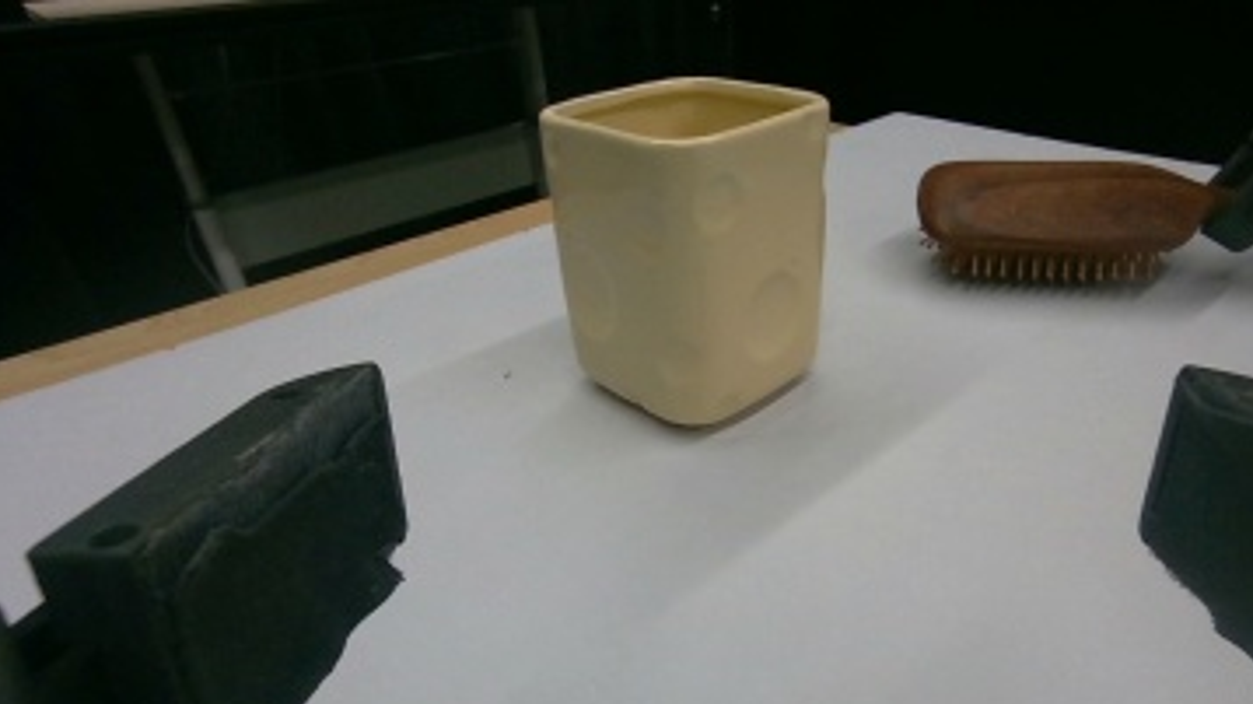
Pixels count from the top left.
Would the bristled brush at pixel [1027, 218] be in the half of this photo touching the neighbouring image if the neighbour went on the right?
yes
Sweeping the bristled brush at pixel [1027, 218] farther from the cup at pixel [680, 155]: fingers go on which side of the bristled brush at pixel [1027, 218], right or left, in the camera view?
left
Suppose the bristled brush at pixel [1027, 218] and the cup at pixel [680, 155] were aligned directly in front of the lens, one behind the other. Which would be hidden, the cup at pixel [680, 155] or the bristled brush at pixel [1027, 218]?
the bristled brush
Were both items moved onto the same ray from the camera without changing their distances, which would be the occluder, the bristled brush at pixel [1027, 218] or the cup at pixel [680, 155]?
the cup
